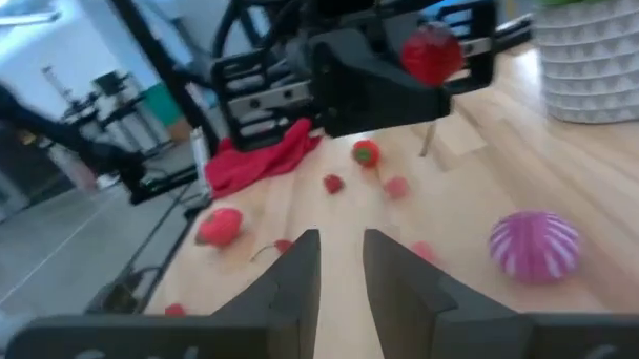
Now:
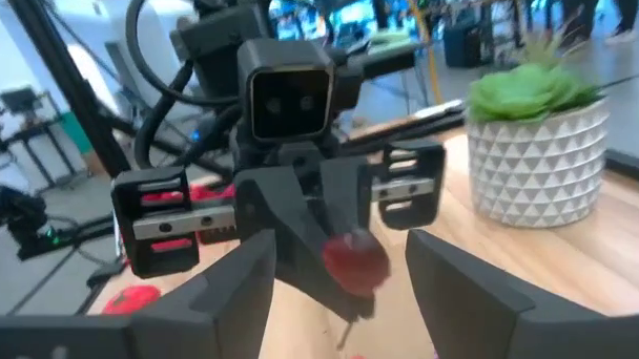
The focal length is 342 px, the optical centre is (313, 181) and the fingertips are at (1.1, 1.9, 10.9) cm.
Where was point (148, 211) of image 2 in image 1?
[237, 94]
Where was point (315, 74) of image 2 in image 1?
out of view
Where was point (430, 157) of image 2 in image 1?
[483, 17]
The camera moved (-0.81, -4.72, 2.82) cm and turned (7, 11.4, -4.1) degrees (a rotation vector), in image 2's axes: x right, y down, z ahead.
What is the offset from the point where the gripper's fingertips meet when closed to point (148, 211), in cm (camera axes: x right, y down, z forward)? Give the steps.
In image 1: (237, 94)
Lens distortion: small
Without the rotation = (237, 94) rotated by (-7, -11.4, 4.1) degrees = (170, 125)
Disparity in y = 125 - 211 = -86 px
Pixels from centre = 125 - 181 = -56 px
Depth = (focal length · move down - pixels from centre · move ahead) / disparity = (342 · (-4.72) - (-56) · 2.82) / (-86) = (-1614.24 - (-157.92)) / (-86) = -1456.32 / (-86) = 16.9 cm
Right of the camera = (x - centre x) · depth / focal length = (148 - 313) · 16.9 / 342 = -8.2 cm
Down from the camera = (y - centre y) · depth / focal length = (211 - 181) · 16.9 / 342 = 1.5 cm
From the fingertips = (right, down, depth) - fingertips = (-8.2, 1.5, 16.9) - (1.1, 1.9, 10.9) = (-9.3, -0.4, 6.0) cm
Would closing now pinch that exact spot? no
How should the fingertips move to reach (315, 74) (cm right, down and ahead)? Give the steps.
In image 1: out of view, so can't triangulate
Estimated depth ≈ 17.9 cm
Right of the camera = (x - centre x) · depth / focal length = (315 - 313) · 17.9 / 342 = 0.1 cm
Down from the camera = (y - centre y) · depth / focal length = (74 - 181) · 17.9 / 342 = -5.6 cm
From the fingertips = (right, down, depth) - fingertips = (0.1, -5.6, 17.9) - (1.1, 1.9, 10.9) = (-1.0, -7.5, 7.0) cm
Would closing now pinch that exact spot? no
